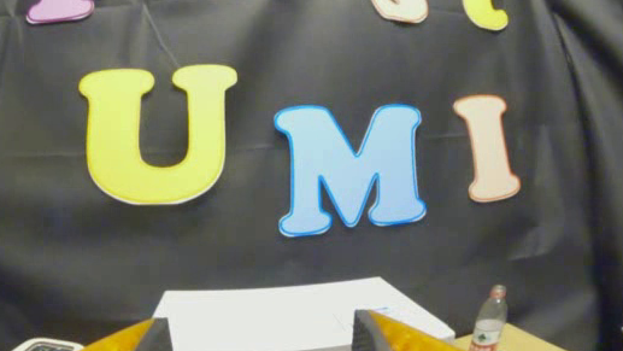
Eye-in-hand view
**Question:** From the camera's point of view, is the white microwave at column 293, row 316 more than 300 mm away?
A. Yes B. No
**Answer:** A

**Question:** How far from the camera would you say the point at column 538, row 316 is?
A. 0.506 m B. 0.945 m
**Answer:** B

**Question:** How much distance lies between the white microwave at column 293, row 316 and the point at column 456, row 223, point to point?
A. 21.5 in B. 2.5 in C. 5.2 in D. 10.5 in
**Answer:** A

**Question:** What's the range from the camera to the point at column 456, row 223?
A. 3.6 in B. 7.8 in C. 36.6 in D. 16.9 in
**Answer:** C

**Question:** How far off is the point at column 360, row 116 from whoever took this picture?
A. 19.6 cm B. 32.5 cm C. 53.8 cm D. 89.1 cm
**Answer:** D

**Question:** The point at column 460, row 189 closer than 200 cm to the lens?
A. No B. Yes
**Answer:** B

